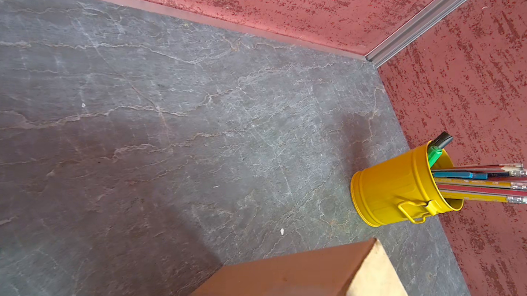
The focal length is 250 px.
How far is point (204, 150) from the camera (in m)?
0.278
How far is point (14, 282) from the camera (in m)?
0.167
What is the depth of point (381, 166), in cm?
37.8
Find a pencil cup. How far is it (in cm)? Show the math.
Pixel: (394, 192)
Opposite edges: (357, 212), (434, 180)
Size in the image = √((434 − 357)² + (212 − 180)²) = 83 px
Actual size ≈ 11.1 cm
Distance = focal length × actual size ÷ size in the image = 250 × 11.1 ÷ 83 = 33.4 cm
